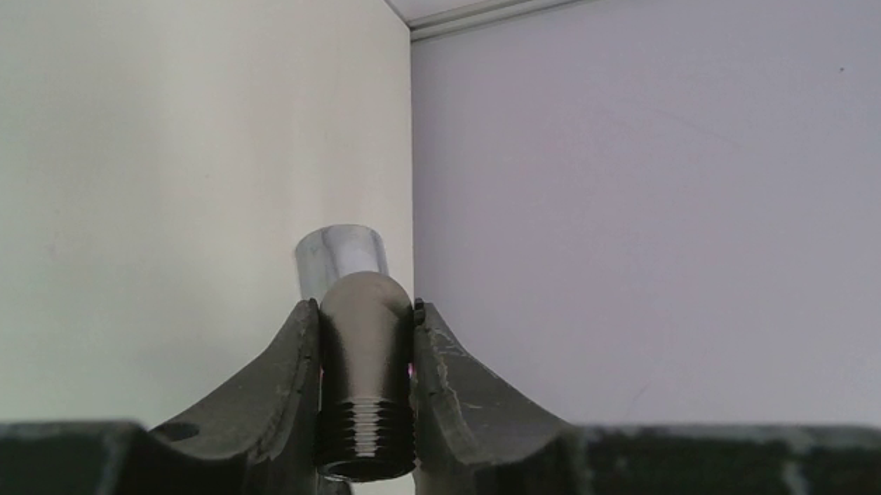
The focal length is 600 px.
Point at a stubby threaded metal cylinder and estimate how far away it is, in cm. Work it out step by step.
Position in the image: (366, 312)
Edges: (365, 272), (365, 480)
Size in pixels = 480 - 272 = 208 px
Physical size: about 4.5 cm
Depth = focal length * physical size / size in pixels = 600 * 4.5 / 208 = 13.0 cm
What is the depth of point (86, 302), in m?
0.400
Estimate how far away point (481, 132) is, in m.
0.942
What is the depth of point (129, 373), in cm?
42.6
